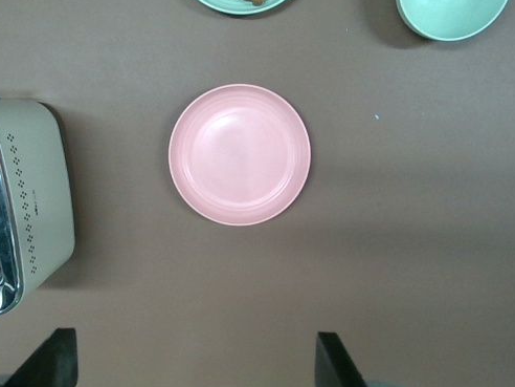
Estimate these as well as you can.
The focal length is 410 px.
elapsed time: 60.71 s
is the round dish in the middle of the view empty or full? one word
Empty
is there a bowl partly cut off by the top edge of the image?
Yes, a mint green bowl is partly cut off at the top right.
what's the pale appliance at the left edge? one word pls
Toaster
If I'm looking through this camera, how far away is the pink plate at (240, 154) (centimetres)? Round it.
59 centimetres.
Is the width of the pink plate at (240, 154) above 10 centimetres?
Yes.
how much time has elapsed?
The elapsed time is 60.71 s.
